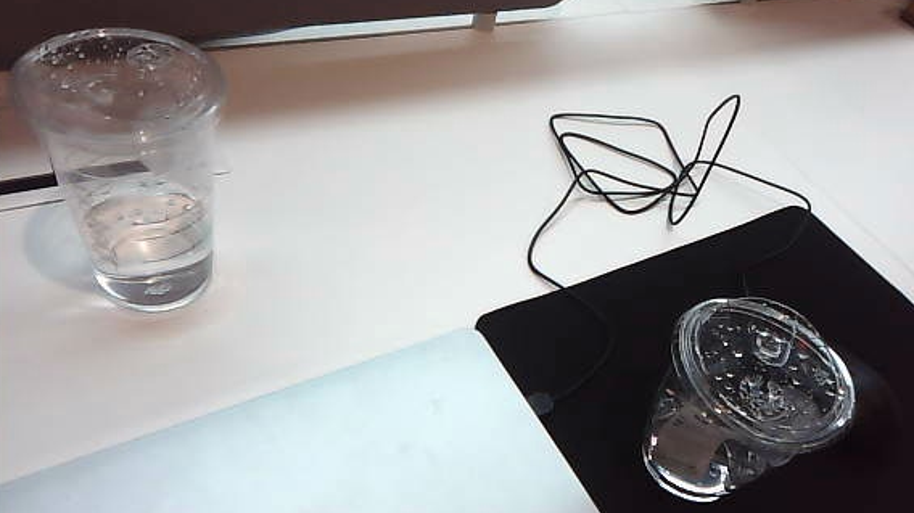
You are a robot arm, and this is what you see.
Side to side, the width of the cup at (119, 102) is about 8.3 centimeters.
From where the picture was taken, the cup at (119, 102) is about 35.5 centimeters away.
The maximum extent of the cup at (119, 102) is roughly 15.4 centimeters.
